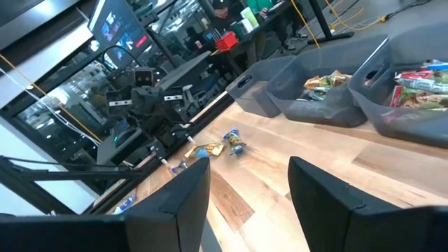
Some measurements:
### How much more must the gripper move forward for its fingers to be level with the bars at <235, 140>, in cm? Just the number.
37.3

